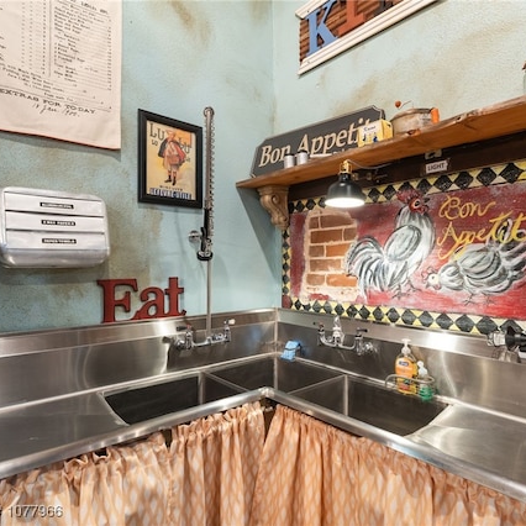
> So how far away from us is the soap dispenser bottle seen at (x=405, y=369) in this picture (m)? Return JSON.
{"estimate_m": 1.554}
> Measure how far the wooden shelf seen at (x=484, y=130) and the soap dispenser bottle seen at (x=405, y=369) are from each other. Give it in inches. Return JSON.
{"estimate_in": 34.3}
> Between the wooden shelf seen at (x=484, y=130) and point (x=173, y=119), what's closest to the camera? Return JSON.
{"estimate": "wooden shelf seen at (x=484, y=130)"}
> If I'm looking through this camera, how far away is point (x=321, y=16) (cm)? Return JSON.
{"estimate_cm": 205.6}
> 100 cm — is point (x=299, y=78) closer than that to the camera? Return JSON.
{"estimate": false}
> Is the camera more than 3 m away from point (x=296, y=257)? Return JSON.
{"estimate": false}
